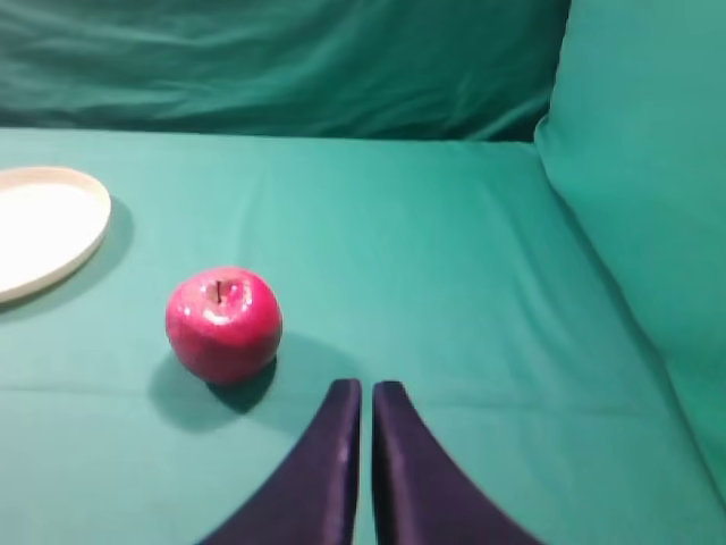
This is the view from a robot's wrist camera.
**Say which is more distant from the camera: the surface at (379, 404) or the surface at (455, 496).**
the surface at (379, 404)

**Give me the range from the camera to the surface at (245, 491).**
approx. 32.4 cm

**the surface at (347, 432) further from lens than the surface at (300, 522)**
yes

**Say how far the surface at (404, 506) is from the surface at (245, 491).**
approx. 27.8 cm

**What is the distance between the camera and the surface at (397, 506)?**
approx. 7.5 cm

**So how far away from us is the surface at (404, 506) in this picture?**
approx. 7.4 cm

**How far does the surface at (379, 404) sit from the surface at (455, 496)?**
approx. 3.0 cm

